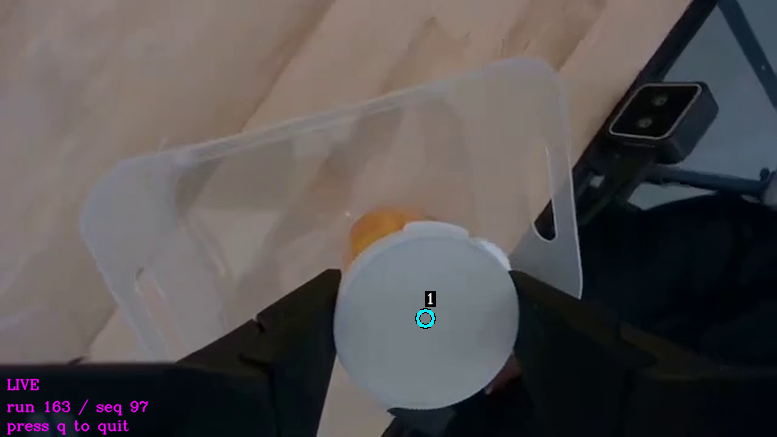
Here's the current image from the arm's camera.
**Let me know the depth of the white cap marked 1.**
10cm.

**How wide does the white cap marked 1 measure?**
4cm.

